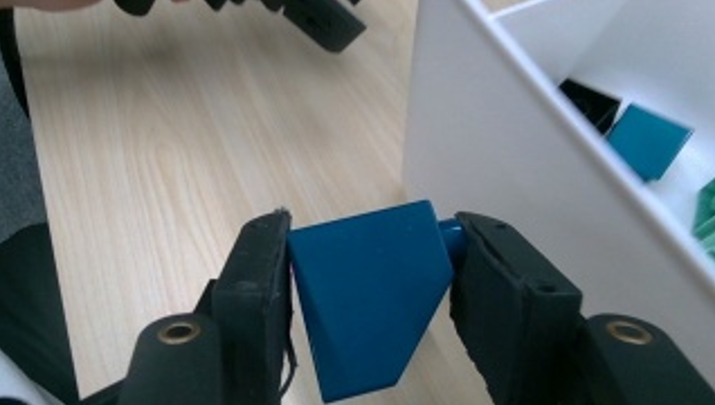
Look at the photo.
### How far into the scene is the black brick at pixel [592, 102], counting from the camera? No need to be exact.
It's 11 inches away.

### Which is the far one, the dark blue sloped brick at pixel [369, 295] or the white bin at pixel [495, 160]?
The white bin, it's more distant.

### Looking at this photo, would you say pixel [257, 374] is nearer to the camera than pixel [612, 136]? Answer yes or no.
yes

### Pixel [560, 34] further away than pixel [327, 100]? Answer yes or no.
no

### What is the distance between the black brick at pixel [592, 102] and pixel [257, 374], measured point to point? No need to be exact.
Looks like 10 inches.

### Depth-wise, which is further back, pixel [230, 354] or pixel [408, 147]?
pixel [408, 147]

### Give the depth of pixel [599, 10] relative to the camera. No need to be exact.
The camera is 10 inches from pixel [599, 10].

